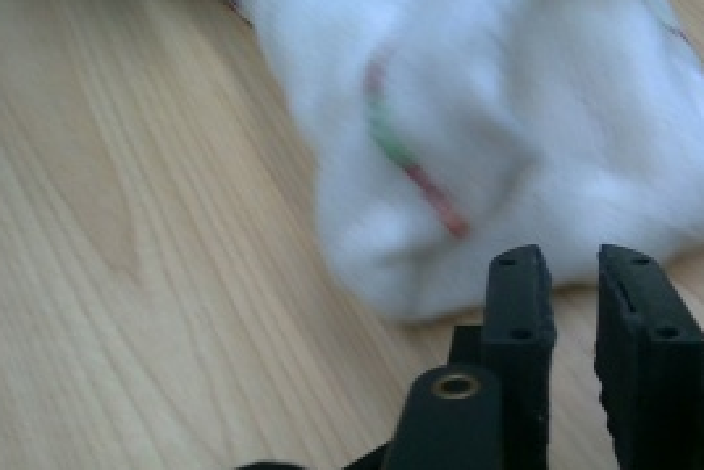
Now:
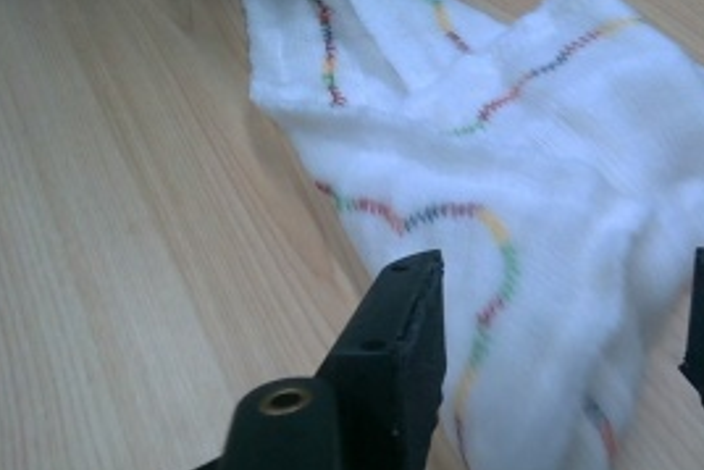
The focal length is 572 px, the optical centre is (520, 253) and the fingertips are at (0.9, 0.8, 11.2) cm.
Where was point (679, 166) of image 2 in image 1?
[604, 150]
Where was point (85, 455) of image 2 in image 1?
out of view
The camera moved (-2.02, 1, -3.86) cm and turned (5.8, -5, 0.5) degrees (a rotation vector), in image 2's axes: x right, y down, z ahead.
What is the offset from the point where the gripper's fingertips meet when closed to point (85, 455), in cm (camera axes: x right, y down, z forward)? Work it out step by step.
Match in image 1: out of view, so can't triangulate
Depth by eye: about 14.9 cm
Right of the camera: about -11.5 cm
Down from the camera: about 5.3 cm
Offset = (right, down, depth) - fingertips = (-11.5, 5.3, 14.9) - (0.9, 0.8, 11.2) = (-12.4, 4.5, 3.7) cm
Is that point where the fingertips would close? no
